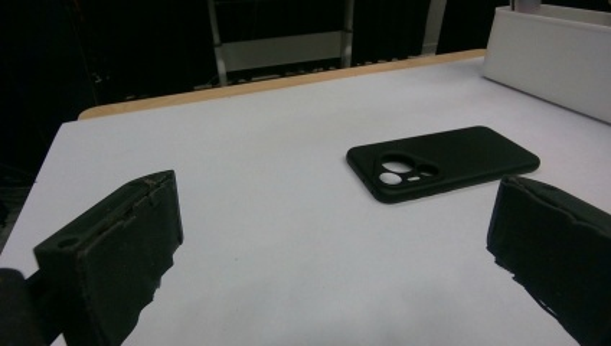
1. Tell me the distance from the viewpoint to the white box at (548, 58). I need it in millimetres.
382 millimetres
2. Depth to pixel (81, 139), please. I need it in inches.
13.3 inches
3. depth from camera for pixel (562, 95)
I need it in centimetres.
37.9 centimetres
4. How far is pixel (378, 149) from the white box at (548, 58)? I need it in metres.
0.274 metres
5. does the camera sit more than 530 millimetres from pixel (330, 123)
no
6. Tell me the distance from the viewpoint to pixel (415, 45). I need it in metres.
2.453 metres
